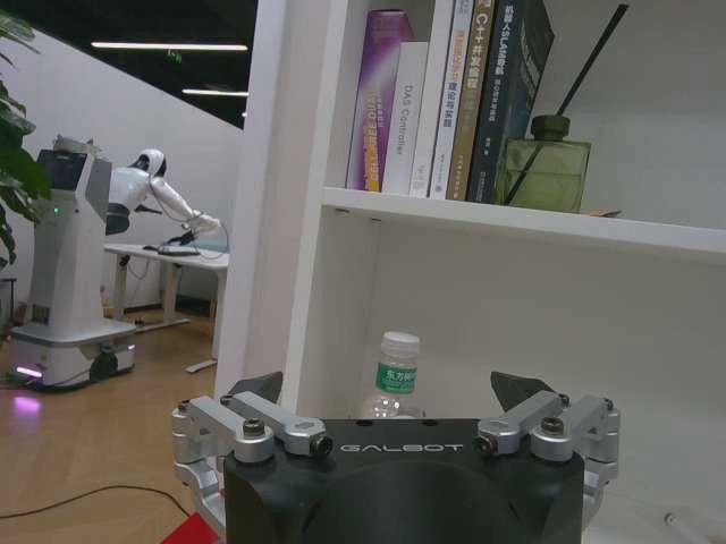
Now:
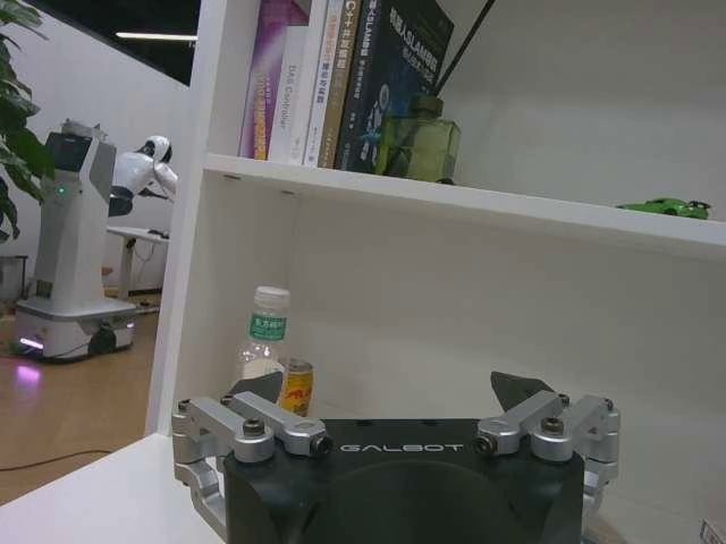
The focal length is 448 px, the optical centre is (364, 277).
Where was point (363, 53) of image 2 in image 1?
[499, 72]
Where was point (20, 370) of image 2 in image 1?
[18, 401]
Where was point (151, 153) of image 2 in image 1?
[145, 167]
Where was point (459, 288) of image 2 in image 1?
[568, 316]
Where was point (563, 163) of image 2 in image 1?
[681, 181]
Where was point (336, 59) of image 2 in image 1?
[465, 78]
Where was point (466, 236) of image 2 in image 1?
[574, 260]
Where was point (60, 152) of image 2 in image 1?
[53, 170]
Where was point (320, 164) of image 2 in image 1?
[449, 195]
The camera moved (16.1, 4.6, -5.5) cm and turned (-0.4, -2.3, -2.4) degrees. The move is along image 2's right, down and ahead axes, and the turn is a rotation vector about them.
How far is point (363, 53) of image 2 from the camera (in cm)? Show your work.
Same point in image 1: (499, 72)
Lens distortion: small
Without the rotation = (499, 72) rotated by (0.4, 2.3, 2.4) degrees = (528, 72)
Parallax in x = 528 - 363 = 165 px
Pixels from centre = 528 - 364 = 164 px
Depth = (focal length * move right - pixels from centre * move ahead) / parallax = (448 * 16.1 - 164 * (-5.5)) / 165 = (7212.8 - (-902)) / 165 = 8114.8 / 165 = 49.2 cm
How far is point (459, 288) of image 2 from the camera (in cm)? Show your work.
Same point in image 1: (568, 316)
Lens distortion: small
Without the rotation = (568, 316) rotated by (0.4, 2.3, 2.4) degrees = (588, 323)
Parallax in x = 588 - 459 = 129 px
Pixels from centre = 588 - 364 = 224 px
Depth = (focal length * move right - pixels from centre * move ahead) / parallax = (448 * 16.1 - 224 * (-5.5)) / 129 = (7212.8 - (-1232)) / 129 = 8444.8 / 129 = 65.5 cm
